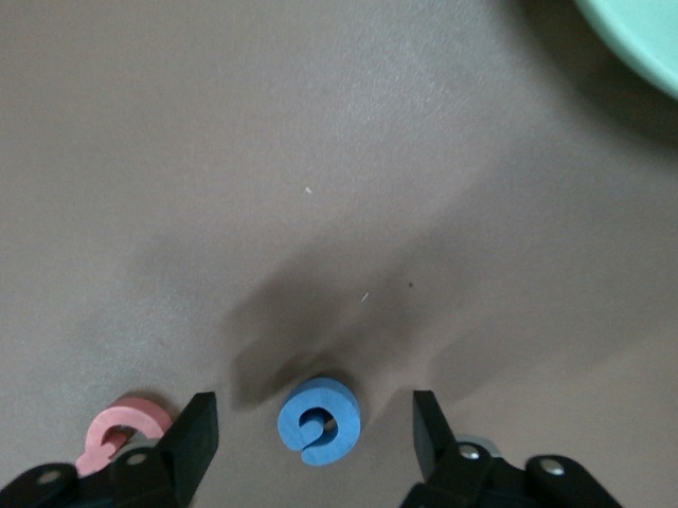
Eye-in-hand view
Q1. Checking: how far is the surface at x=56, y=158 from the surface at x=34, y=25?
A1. 1.8 in

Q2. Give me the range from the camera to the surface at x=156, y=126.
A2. 5.9 in

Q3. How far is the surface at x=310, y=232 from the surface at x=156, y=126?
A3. 2.7 in

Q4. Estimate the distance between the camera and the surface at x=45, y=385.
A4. 6.4 in

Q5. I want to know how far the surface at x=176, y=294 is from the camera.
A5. 6.2 in

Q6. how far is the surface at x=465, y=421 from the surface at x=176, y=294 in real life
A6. 4.9 in

